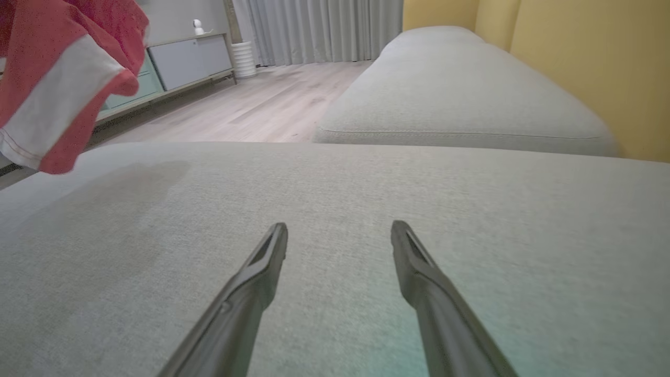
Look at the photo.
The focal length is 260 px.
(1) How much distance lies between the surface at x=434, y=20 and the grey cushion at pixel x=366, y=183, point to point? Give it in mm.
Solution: 2584 mm
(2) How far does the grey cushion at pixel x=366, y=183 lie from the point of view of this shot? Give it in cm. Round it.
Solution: 24 cm
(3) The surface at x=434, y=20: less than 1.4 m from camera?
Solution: No
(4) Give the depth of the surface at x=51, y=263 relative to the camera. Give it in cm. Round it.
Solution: 20 cm
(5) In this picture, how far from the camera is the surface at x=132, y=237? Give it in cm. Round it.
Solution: 21 cm
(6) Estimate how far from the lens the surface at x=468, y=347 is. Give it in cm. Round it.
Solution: 6 cm
